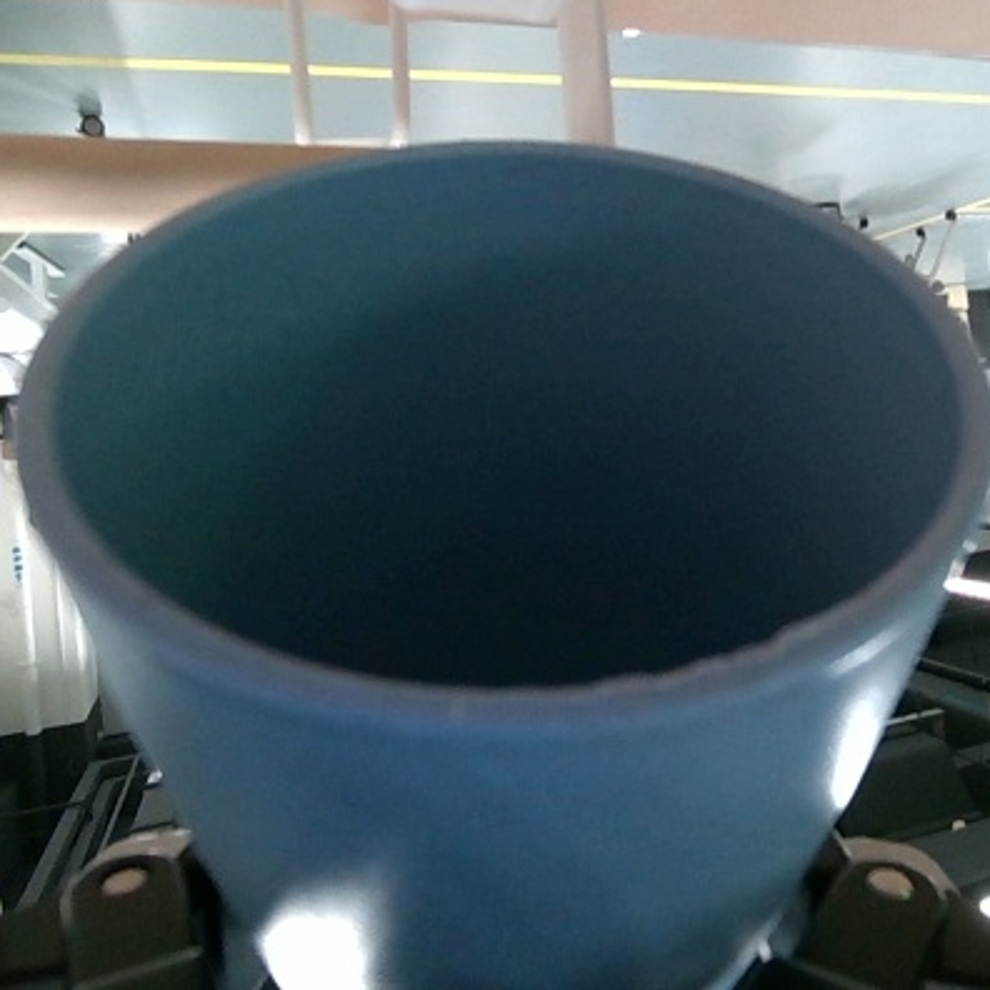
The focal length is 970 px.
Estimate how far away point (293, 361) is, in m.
0.131
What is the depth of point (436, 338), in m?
0.140
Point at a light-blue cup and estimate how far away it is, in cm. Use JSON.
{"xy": [501, 541], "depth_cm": 16.2}
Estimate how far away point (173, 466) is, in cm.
11.9
